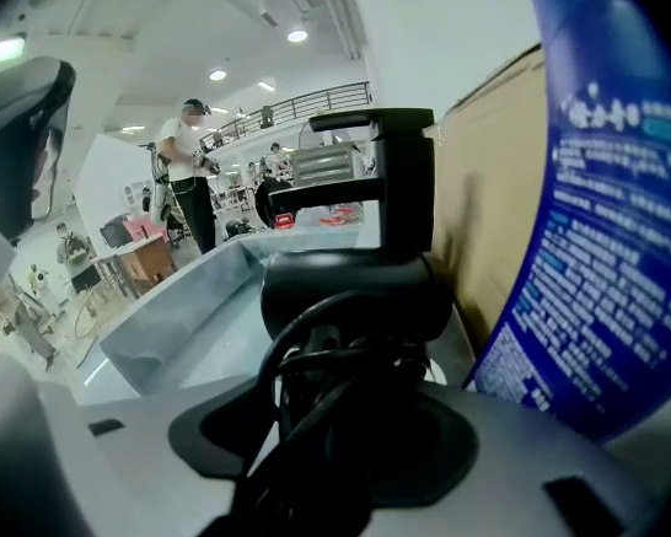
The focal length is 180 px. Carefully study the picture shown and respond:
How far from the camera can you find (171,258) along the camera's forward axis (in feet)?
5.49

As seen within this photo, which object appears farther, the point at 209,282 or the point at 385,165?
the point at 209,282

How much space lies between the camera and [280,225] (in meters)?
1.02

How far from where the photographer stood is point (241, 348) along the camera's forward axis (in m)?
0.29

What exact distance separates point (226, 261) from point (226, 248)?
0.03 meters

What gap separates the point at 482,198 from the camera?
142 mm

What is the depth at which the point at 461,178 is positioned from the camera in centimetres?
18.8

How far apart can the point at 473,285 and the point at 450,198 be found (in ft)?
0.45

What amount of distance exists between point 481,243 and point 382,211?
9.6cm

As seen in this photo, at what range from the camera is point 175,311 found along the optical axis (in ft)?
0.93

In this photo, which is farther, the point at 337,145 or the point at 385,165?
the point at 337,145

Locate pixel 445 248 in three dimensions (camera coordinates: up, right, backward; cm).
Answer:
(3.0, 16.3, -25.6)

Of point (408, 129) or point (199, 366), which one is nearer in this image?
point (408, 129)

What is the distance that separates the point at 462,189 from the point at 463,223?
4.0 centimetres

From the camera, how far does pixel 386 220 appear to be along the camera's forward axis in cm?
16.1

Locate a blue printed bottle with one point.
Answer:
(615,214)

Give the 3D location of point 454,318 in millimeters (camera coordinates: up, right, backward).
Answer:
(-45, 110, -154)

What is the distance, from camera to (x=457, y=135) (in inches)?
7.04
